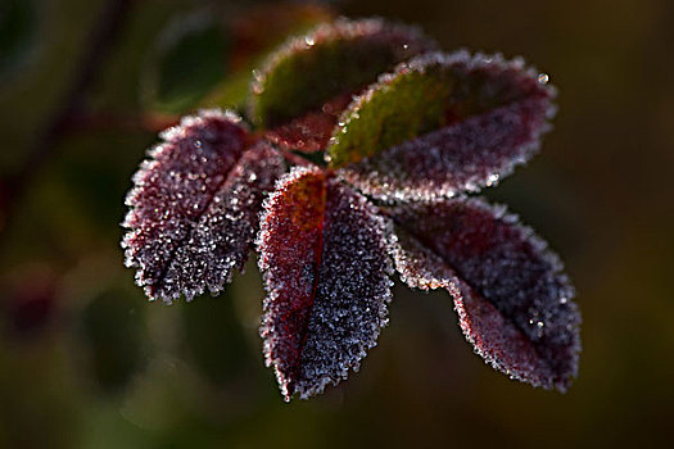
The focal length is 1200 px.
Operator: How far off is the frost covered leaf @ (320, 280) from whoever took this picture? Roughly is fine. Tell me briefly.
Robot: 130 mm, roughly.
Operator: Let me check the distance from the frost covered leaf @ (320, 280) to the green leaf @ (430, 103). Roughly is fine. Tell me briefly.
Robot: It's about 28 mm.
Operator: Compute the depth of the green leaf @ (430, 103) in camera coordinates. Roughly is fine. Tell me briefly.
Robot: Somewhere near 144 mm.
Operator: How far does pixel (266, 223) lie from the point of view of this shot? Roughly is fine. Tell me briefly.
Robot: 131 mm, roughly.
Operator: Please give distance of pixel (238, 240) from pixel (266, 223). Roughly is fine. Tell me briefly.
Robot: I'd say 4 mm.
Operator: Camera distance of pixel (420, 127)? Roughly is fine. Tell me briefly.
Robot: The depth is 144 mm.
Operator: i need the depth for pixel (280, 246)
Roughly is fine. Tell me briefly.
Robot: That's 131 mm.
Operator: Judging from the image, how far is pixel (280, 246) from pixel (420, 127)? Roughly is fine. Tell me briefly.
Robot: ~25 mm
